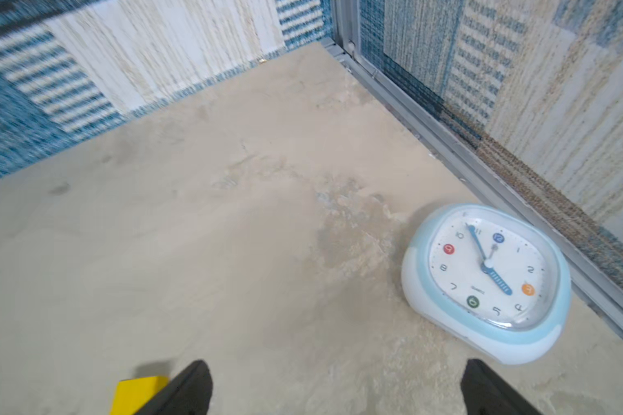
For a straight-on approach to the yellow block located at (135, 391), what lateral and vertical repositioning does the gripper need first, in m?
left: 0.148 meters and down: 0.104 meters
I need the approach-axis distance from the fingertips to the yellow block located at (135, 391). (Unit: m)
0.065 meters
